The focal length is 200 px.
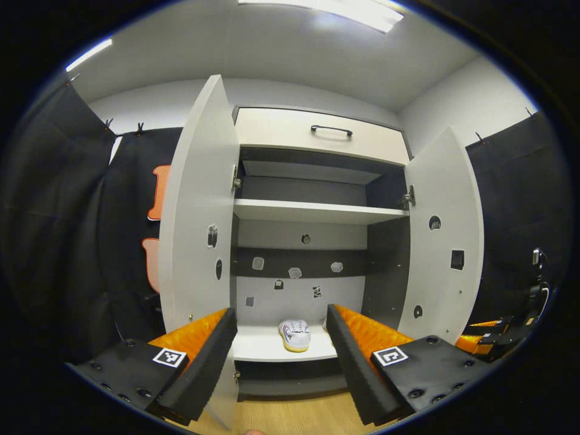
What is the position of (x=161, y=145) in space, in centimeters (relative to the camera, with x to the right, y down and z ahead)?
(-65.1, -41.9, 76.0)

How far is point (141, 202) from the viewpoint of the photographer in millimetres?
695

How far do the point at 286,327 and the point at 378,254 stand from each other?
0.42 meters

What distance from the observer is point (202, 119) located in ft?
0.58

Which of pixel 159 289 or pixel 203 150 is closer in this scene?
pixel 159 289

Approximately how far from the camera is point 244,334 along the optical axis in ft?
1.70

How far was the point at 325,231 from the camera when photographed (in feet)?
2.31

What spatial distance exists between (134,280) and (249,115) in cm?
91.2

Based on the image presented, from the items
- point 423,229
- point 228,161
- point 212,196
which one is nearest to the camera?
point 212,196

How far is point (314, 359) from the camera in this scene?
394mm

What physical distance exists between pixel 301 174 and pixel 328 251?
0.33 metres

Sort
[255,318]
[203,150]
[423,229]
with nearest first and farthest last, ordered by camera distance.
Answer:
[203,150], [423,229], [255,318]

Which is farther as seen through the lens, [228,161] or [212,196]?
[228,161]

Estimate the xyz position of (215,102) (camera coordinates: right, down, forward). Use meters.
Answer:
(-0.098, -0.176, 0.202)

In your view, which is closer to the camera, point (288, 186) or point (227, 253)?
point (227, 253)

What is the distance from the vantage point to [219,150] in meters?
0.27

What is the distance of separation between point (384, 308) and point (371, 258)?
22.5 cm

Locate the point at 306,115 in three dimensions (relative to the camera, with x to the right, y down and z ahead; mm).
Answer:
(48, -325, 474)

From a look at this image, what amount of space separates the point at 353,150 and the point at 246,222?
441 millimetres

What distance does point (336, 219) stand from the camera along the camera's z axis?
1.995 feet

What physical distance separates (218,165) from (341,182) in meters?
0.56

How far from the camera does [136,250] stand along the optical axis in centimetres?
66.1

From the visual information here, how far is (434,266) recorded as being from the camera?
0.37 metres
